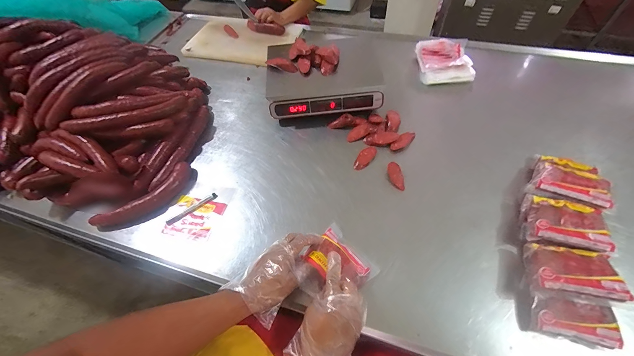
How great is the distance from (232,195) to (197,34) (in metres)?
0.823

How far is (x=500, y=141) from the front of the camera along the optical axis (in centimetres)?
79.1

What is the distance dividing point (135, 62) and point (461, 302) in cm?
105.9

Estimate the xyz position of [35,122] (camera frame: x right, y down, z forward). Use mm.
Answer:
(-778, -153, 738)

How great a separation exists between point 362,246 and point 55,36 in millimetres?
1102

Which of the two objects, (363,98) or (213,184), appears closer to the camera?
(213,184)

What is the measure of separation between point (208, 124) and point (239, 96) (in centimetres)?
17.7

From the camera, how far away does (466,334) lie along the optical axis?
510 millimetres

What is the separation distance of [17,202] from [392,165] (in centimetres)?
102.4

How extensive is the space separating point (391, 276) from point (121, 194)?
72.4 centimetres

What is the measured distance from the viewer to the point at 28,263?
173.9 cm

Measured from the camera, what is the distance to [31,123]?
0.751 metres

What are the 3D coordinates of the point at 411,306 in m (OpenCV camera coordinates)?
(0.191, 0.261, 0.541)

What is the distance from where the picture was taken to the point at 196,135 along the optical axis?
81.4cm

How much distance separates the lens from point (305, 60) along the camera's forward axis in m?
0.826

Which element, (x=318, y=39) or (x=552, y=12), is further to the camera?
(x=552, y=12)

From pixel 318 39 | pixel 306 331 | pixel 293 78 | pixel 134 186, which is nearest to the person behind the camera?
pixel 306 331

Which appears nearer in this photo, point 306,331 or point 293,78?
point 306,331

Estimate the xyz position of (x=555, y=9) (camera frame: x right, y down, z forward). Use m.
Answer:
(1.251, -0.886, 1.403)

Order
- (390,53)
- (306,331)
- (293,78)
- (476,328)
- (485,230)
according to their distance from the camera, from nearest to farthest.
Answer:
1. (306,331)
2. (476,328)
3. (485,230)
4. (293,78)
5. (390,53)

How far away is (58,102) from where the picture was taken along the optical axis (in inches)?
27.74

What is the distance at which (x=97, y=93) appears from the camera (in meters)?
0.743

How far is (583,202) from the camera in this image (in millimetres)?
567
